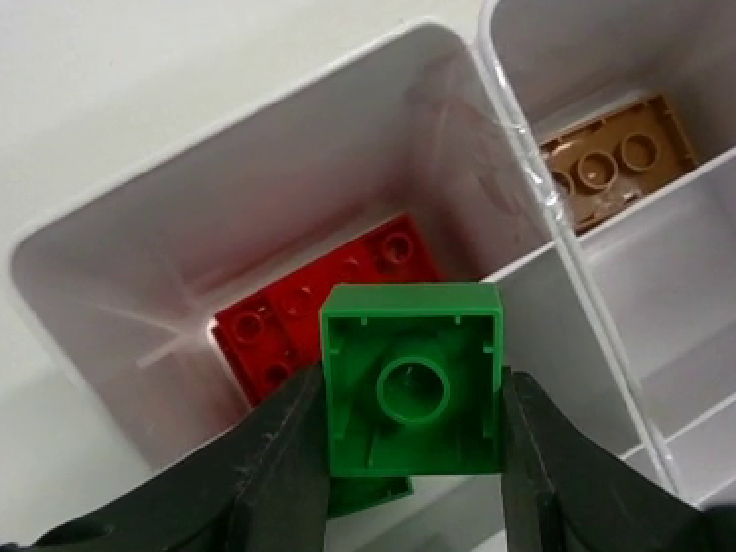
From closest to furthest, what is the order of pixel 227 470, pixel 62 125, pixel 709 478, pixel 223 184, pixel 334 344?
pixel 227 470
pixel 334 344
pixel 223 184
pixel 709 478
pixel 62 125

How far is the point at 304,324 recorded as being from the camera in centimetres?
22.6

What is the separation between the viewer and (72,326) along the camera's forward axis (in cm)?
15.5

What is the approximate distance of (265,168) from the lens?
0.168m

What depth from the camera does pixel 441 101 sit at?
16.9 centimetres

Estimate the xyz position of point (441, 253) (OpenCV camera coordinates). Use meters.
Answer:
(0.023, -0.007, 0.241)

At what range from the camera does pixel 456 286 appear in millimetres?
153

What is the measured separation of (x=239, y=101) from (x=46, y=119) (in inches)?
2.65

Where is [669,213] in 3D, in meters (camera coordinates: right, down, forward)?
(0.109, -0.023, 0.269)

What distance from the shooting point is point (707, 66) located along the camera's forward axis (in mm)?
241

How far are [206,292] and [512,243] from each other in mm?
110

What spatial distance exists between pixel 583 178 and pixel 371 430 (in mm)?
138

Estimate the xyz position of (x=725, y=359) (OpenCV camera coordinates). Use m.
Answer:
(0.116, 0.027, 0.240)

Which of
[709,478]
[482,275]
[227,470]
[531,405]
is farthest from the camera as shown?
[709,478]

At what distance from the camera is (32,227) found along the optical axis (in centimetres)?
14.0

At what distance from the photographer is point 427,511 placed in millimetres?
243

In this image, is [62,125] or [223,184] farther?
[62,125]

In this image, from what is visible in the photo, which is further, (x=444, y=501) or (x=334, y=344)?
(x=444, y=501)

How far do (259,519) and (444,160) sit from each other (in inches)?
4.90

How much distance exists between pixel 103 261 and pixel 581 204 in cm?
15.3

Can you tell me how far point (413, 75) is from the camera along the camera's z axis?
0.160m

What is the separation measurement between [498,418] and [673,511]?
0.063m

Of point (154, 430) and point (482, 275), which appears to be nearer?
point (154, 430)
